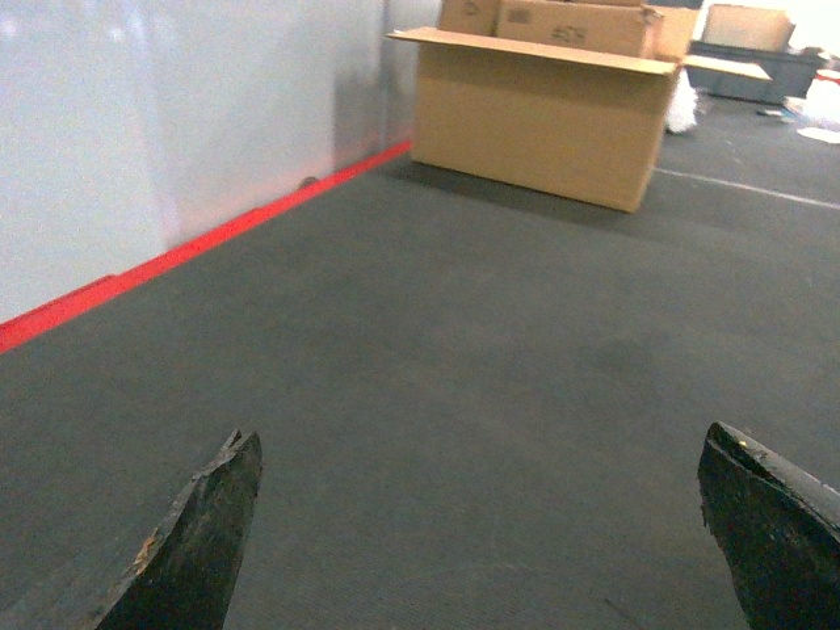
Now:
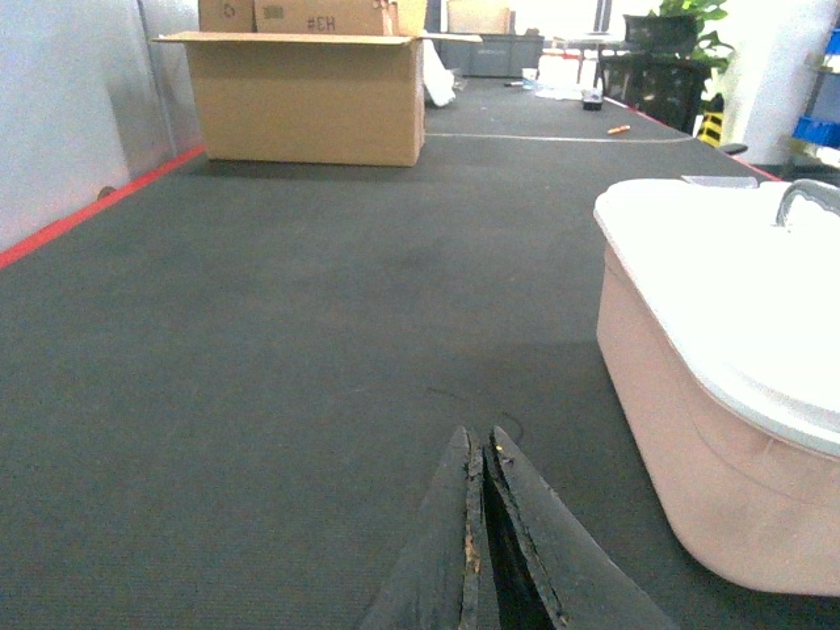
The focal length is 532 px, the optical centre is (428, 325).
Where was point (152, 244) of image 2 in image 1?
[332, 260]
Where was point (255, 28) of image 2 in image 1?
[494, 30]
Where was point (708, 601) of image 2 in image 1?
out of view
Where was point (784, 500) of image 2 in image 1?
out of view
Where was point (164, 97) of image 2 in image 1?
[387, 90]
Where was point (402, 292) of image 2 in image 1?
[593, 407]
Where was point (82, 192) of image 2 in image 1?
[285, 179]
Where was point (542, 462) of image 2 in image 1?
out of view
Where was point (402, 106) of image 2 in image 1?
[639, 142]
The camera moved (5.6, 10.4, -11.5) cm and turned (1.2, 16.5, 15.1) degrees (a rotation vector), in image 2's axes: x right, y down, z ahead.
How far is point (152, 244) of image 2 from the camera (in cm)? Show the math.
In image 1: (332, 260)
Lens distortion: small
Corrected for the turn = (332, 260) rotated by (-1.2, -16.5, -15.1) degrees = (148, 317)
Disparity in y = 317 - 244 = 73 px
Pixels from centre = 317 - 325 = -8 px
Depth = (focal length * move down - pixels from centre * move ahead) / disparity = (532 * 10.4 - (-8) * (-11.5)) / 73 = (5532.8 - 92) / 73 = 5440.8 / 73 = 74.5 cm
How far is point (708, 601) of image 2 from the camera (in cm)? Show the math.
In image 1: out of view, so can't triangulate
Depth by eye ≈ 30.2 cm
